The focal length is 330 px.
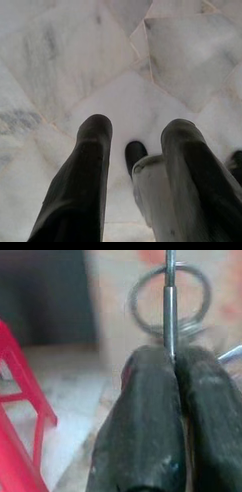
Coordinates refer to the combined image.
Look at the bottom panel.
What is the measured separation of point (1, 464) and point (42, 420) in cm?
30.9

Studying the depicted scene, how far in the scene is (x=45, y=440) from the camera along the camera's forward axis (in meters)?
1.08

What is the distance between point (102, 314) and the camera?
0.789 ft

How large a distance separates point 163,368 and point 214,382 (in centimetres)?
1.2

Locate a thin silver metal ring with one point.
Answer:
[168, 299]

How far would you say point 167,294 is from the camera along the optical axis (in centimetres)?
11.7

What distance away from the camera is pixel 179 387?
0.08m

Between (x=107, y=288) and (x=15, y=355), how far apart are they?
25.89 inches

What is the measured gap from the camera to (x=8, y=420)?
0.73 meters

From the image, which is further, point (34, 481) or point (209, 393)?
point (34, 481)

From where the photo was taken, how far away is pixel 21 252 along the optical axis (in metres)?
0.82

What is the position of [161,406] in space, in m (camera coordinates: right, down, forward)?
(0.008, 0.007, 0.062)

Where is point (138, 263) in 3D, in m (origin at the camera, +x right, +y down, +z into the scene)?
(0.012, -0.075, 0.220)

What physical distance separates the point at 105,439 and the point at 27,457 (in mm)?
791

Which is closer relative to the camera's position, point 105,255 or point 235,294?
point 105,255

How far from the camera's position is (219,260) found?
22.9 centimetres

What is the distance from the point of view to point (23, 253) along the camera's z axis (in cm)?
82.5
